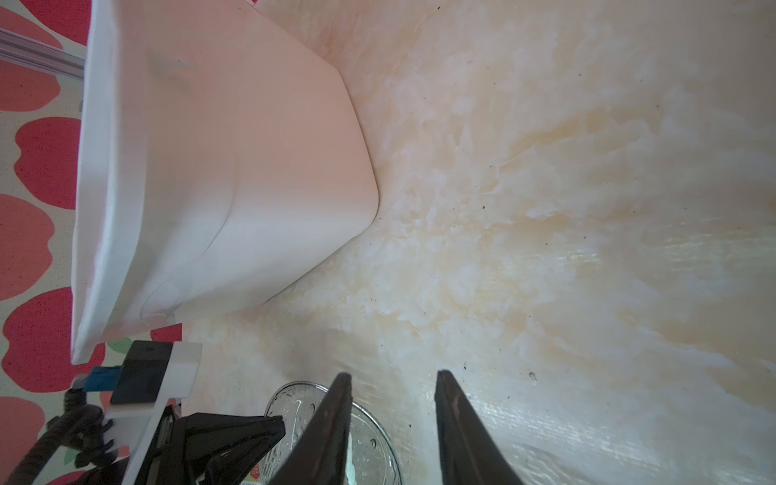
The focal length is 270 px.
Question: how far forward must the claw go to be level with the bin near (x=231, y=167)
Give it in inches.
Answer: About 3.3 inches.

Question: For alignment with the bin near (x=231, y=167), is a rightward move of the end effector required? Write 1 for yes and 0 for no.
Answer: 0

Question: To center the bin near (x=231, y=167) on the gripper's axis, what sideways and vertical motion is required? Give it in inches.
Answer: Left 3.4 inches, then up 2.1 inches.

